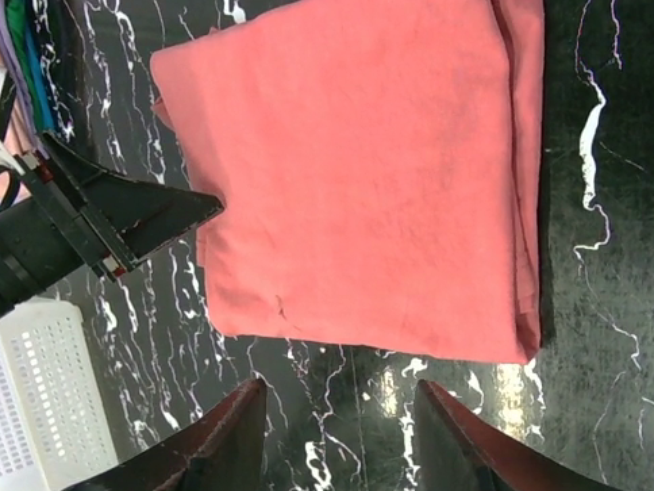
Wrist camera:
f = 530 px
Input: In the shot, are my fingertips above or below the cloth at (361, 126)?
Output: below
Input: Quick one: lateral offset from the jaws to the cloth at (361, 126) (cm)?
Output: right 1.2
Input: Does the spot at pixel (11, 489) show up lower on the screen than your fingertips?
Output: yes
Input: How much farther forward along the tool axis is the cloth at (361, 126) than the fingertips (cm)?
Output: 19.5
